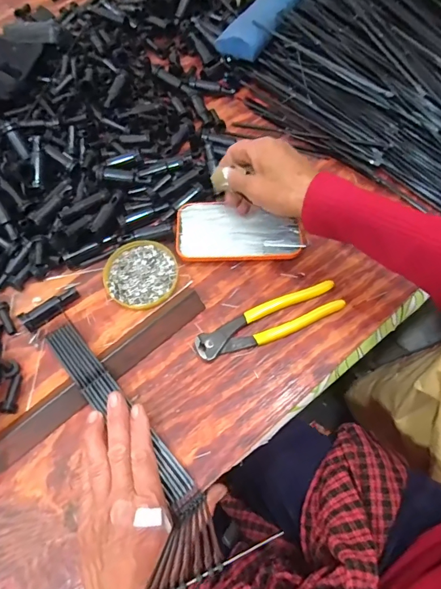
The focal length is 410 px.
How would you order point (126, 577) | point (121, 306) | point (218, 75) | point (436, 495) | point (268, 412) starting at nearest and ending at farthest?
point (126, 577), point (268, 412), point (121, 306), point (436, 495), point (218, 75)

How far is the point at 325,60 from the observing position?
565 millimetres

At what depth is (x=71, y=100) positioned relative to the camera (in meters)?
0.579

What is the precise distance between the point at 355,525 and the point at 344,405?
70.8 centimetres

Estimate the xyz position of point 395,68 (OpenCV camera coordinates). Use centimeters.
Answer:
(22.9, -29.5, 53.9)

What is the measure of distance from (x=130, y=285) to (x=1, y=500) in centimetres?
24.3

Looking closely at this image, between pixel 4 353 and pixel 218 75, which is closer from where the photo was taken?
pixel 4 353

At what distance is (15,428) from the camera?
0.399 m

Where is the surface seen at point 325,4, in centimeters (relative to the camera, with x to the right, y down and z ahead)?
(14.7, -40.7, 57.9)

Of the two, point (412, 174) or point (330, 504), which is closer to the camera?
point (330, 504)

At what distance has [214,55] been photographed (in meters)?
0.625

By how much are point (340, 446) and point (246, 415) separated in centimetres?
19.9

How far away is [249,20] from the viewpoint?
0.584 meters

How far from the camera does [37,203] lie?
505 millimetres

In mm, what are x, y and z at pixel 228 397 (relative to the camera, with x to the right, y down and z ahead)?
(8, 105, 419)

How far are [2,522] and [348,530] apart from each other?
34.0 centimetres

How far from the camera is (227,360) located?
0.433 meters

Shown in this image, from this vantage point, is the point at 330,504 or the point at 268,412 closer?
the point at 268,412

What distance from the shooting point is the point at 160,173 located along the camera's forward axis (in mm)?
519

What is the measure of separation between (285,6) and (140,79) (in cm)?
23.2

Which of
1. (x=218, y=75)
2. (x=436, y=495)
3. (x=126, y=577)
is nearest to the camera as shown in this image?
(x=126, y=577)

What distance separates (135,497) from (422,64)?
0.605 metres

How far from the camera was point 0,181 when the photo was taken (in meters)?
0.502
